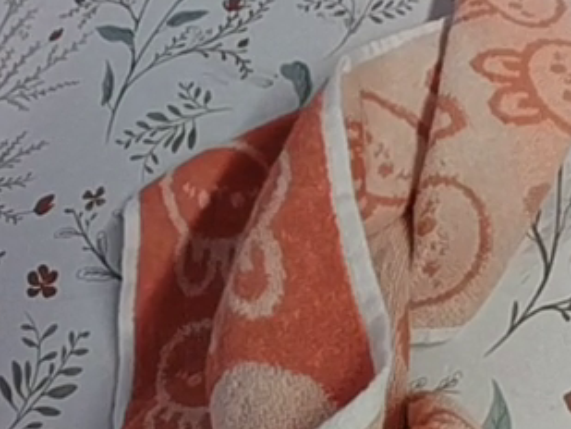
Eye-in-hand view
Question: Less than 34 centimeters from the camera: is that where the surface at [305, 331] is?
Answer: yes

Question: Less than 7 centimeters from the camera: is that where the surface at [302, 206] is?
Answer: no

Question: Less than 39 centimeters from the camera: is that where the surface at [429, 383] is?
Answer: yes

Question: Less than 30 centimeters from the camera: is that where the surface at [285, 315] is?
Answer: yes

